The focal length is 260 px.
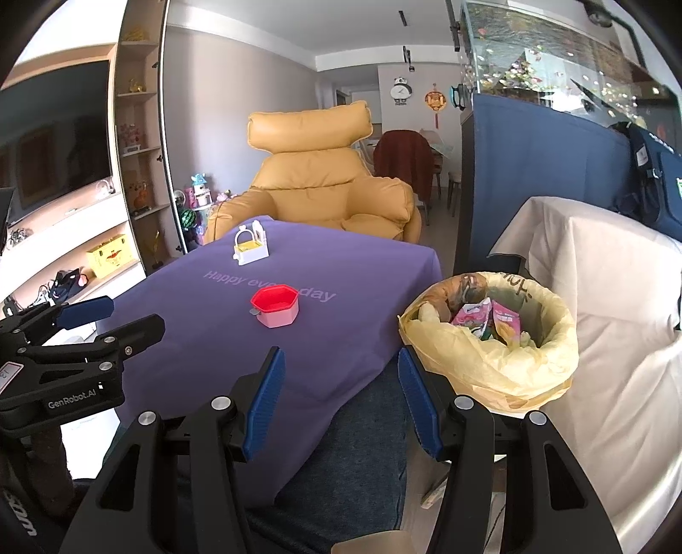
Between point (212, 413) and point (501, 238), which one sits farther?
point (501, 238)

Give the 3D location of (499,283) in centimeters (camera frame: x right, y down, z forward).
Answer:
(27.2, -0.7, 39.9)

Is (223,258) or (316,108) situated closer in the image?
(223,258)

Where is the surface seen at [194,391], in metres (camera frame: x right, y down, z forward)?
(-0.175, 0.124, 0.260)

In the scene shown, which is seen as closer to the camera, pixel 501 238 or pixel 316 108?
pixel 501 238

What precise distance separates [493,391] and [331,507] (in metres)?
0.204

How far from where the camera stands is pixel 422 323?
0.330 metres

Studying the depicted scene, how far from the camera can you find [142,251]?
1.648 meters

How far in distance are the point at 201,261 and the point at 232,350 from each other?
0.347m

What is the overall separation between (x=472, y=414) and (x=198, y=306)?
45.1 cm

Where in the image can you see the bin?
(490,336)

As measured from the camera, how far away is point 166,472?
50 mm

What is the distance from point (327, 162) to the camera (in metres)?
1.195

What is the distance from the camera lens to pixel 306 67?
3.345 meters

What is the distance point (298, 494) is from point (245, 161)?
10.675 ft

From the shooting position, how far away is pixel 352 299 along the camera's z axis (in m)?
0.420

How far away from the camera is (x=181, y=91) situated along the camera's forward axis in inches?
64.24

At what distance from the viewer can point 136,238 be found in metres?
1.455
